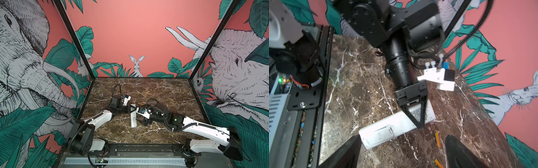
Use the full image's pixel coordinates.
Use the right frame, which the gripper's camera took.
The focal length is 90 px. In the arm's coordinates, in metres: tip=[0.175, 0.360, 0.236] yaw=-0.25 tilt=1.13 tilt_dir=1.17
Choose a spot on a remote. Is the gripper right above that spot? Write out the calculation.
Remote: pixel (403, 123)
Where the gripper would land: (377, 154)
Gap right in the picture ≈ 0.040 m
Gap up in the picture ≈ 0.051 m
Picture right, in the arm's axes = (cos(yaw), sin(yaw)) = (cos(-0.25), sin(-0.25)) = (0.969, -0.247)
Picture up, in the arm's axes = (-sin(yaw), cos(yaw)) = (0.247, 0.969)
Move = gap right · picture right + gap up · picture up = 0.040 · (0.969, -0.247) + 0.051 · (0.247, 0.969) = (0.051, 0.040) m
Goal = tip + move = (0.175, 0.360) + (0.051, 0.040) = (0.226, 0.400) m
Distance to move = √(0.051² + 0.040²) = 0.065 m
Lined up (within 0.02 m)? 0.065 ≥ 0.02, so no
